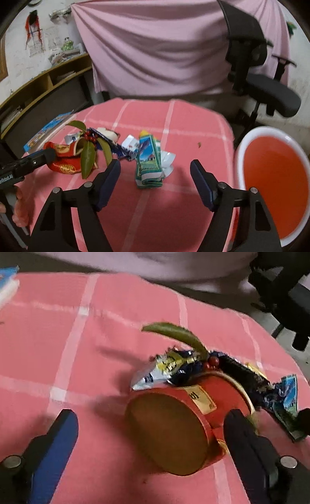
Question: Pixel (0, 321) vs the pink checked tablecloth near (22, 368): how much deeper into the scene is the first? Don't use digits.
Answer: Twenty-two millimetres

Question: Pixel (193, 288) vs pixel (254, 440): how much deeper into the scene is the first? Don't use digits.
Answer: Nine hundred five millimetres

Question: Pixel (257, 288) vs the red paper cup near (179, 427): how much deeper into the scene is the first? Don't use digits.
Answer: Five hundred eighty-four millimetres

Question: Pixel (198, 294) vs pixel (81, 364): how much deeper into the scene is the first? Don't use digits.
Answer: Nine hundred eighteen millimetres

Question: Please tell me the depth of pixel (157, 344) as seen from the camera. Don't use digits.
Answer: Two hundred fourteen millimetres

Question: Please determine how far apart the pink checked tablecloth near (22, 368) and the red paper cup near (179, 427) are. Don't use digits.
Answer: One hundred nine millimetres

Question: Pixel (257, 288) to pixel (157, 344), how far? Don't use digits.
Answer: Six hundred thirty-six millimetres

